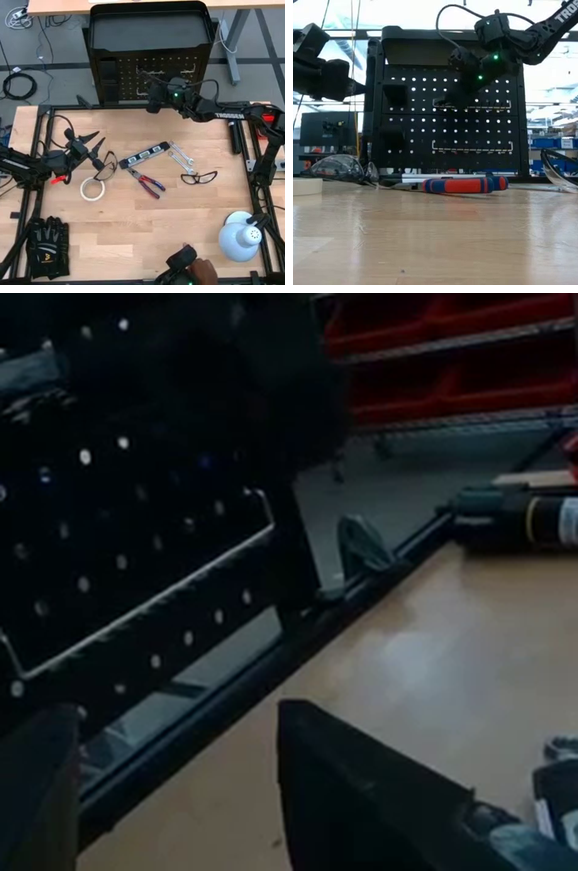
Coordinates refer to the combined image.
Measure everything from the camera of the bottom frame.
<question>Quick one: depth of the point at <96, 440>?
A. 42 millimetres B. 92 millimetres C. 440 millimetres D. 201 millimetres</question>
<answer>C. 440 millimetres</answer>
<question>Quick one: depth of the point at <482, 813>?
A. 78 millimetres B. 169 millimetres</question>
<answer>A. 78 millimetres</answer>
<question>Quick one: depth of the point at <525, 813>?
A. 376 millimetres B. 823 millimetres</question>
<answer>A. 376 millimetres</answer>
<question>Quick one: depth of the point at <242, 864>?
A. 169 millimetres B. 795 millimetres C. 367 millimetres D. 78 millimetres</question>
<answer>C. 367 millimetres</answer>
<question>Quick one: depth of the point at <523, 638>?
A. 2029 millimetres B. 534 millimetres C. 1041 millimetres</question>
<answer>B. 534 millimetres</answer>
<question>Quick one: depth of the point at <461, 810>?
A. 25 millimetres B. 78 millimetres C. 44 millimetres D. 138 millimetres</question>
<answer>B. 78 millimetres</answer>
